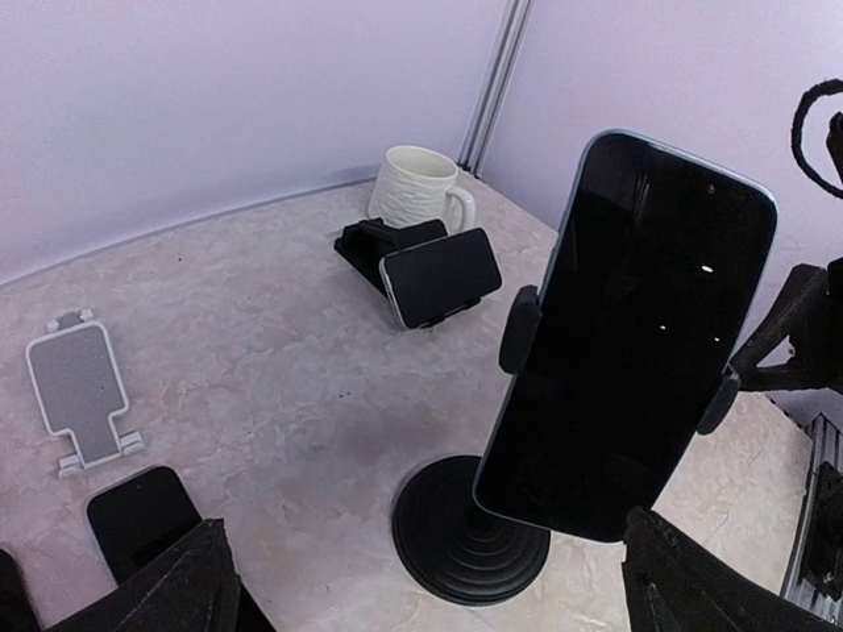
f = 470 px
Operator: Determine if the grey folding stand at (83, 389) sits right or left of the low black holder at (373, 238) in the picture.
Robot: left
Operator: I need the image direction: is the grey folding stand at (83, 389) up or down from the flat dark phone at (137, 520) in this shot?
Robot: up
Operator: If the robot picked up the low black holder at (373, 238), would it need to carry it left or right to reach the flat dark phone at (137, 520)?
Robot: left
